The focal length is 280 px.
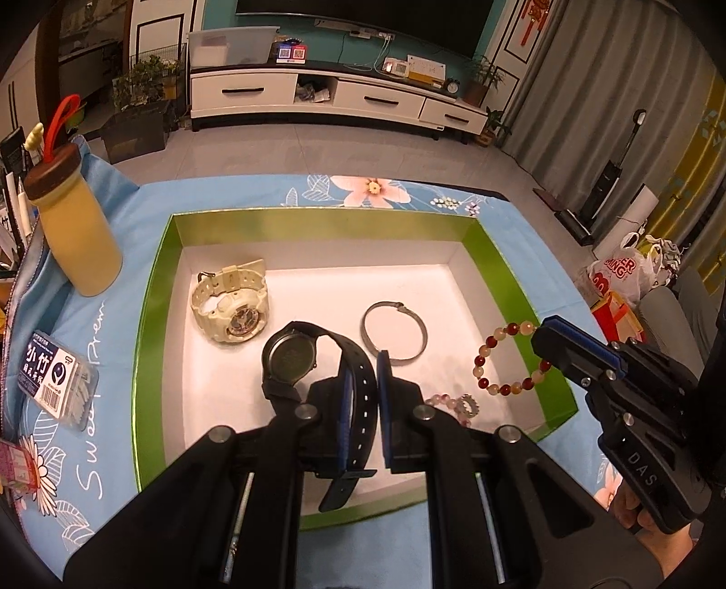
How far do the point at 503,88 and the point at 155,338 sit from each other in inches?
107.55

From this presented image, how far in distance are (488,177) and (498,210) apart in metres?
1.512

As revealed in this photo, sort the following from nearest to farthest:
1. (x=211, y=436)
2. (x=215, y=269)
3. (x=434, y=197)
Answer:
(x=211, y=436) < (x=215, y=269) < (x=434, y=197)

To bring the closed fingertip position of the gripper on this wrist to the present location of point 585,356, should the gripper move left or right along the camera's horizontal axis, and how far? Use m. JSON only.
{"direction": "right", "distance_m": 0.109}

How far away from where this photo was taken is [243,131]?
130.2 centimetres

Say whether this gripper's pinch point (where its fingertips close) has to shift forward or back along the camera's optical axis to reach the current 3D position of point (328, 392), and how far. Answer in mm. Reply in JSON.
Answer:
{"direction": "back", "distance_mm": 40}

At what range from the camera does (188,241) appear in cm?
18.9

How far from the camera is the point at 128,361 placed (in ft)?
0.523

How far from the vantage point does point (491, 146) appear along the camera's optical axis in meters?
2.222

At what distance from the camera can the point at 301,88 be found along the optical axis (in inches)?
50.83

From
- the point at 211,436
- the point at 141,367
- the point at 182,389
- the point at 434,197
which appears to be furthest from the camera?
the point at 434,197

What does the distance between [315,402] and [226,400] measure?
12.4 cm

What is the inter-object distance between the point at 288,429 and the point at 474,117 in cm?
226.0

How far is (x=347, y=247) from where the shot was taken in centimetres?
24.6

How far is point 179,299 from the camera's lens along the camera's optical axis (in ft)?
0.602

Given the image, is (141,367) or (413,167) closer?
(141,367)

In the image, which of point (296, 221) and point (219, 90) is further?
point (219, 90)

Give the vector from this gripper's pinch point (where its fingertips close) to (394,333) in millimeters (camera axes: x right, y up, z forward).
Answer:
(27, -5, 107)

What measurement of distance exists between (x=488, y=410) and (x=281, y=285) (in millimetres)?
215

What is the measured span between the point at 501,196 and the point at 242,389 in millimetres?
540

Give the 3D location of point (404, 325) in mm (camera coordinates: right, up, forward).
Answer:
(37, -34, 244)

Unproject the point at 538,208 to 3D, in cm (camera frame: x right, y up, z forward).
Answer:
(124.7, 56.0, 163.4)

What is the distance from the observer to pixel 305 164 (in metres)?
1.209

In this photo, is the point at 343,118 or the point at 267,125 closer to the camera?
the point at 267,125

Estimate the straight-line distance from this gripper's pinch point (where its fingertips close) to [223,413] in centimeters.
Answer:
11.7

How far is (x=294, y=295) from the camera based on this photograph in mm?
237

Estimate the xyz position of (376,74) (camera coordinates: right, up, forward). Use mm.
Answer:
(85, 1330, 1364)
